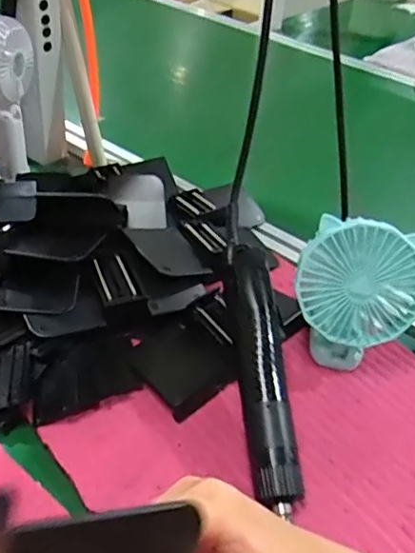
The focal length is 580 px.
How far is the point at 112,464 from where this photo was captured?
41.7 cm

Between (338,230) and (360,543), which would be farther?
(338,230)

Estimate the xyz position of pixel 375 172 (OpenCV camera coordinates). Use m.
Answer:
(0.383, -0.237, 1.315)

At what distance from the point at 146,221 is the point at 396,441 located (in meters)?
0.327

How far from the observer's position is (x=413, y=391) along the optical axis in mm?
496

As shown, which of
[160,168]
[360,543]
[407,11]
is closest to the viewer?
[360,543]

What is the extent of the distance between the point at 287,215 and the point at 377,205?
0.277m

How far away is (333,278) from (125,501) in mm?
221

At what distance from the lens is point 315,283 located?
460 mm

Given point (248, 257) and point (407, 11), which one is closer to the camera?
point (248, 257)

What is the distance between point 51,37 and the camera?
640 mm

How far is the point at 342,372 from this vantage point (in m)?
0.500

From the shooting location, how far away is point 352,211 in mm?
1382

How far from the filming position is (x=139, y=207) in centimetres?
62.5

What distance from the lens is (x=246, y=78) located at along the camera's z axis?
1.421 metres

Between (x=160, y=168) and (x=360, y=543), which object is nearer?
(x=360, y=543)

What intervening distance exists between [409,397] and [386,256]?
0.411 feet

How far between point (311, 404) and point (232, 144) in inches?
49.04

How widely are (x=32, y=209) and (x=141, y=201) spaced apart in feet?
0.564

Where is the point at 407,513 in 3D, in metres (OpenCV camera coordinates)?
(0.136, 0.160, 0.406)

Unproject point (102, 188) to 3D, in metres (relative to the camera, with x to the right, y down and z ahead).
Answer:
(-0.113, -0.095, 0.622)

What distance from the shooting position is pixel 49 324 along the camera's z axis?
0.463m

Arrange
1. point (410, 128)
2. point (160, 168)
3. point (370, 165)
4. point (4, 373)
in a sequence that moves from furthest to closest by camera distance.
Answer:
point (370, 165)
point (410, 128)
point (160, 168)
point (4, 373)
